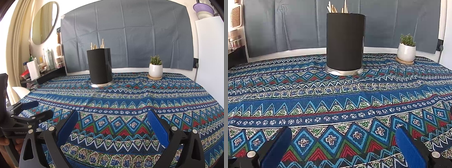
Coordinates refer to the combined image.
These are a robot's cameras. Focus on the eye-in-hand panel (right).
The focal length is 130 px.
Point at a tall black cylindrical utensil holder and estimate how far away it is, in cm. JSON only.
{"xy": [345, 42], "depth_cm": 31.3}
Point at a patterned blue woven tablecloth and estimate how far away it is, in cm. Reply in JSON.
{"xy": [343, 114], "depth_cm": 21.3}
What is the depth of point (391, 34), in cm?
62.1
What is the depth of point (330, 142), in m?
0.162
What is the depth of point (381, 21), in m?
0.576
